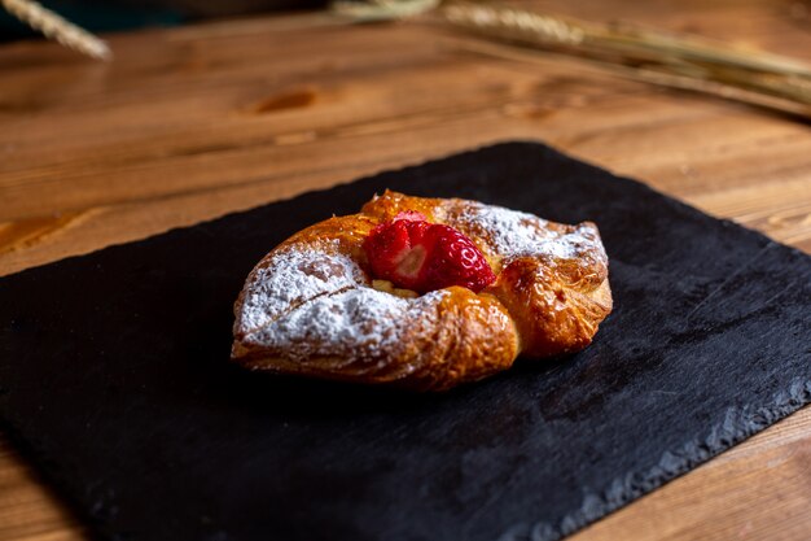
**What size is the red strawberry along its longest edge? Round it.**
4 centimetres

**What's the overall length of the sweet bagel pastry seen at 421,295? Round it.**
11 centimetres

